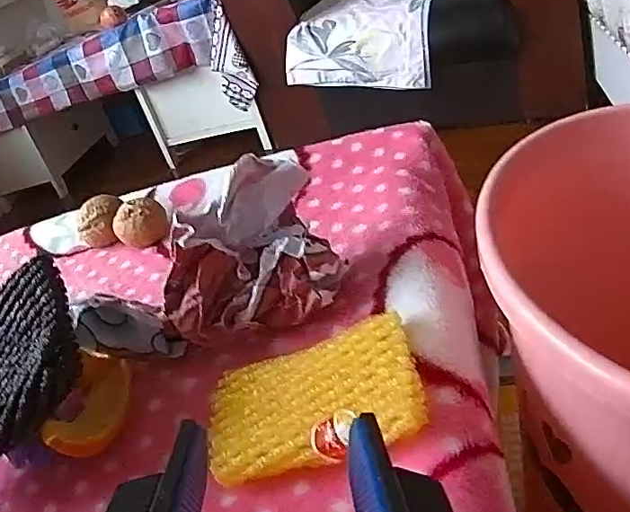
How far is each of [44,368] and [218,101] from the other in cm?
158.2

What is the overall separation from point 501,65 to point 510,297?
53.02 inches

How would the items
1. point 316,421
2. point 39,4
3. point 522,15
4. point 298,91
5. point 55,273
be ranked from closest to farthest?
point 316,421, point 55,273, point 522,15, point 298,91, point 39,4

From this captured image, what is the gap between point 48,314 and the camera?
221mm

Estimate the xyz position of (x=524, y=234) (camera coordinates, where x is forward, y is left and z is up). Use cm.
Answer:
(25.9, -10.2, 1.1)

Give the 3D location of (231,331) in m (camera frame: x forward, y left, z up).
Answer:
(0.252, 0.038, -0.034)

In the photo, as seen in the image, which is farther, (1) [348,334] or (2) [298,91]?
(2) [298,91]

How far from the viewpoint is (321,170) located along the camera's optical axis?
372 millimetres

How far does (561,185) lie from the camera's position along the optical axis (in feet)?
0.916

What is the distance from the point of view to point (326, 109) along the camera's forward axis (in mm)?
1564

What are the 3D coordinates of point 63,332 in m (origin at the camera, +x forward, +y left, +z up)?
(0.215, 0.106, -0.031)

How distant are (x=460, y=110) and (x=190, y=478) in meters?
1.496

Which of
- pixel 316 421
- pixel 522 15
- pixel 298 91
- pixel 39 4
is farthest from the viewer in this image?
pixel 39 4

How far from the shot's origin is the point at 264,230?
25.6 centimetres

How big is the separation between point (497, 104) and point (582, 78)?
255 millimetres

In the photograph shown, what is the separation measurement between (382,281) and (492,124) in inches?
52.99

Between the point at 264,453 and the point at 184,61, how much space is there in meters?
1.584

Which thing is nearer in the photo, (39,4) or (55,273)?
(55,273)

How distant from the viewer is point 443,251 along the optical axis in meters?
0.270

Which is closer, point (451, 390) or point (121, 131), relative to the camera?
point (451, 390)

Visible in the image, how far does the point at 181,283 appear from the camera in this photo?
9.86 inches

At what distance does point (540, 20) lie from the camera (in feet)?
4.096

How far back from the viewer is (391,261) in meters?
0.269
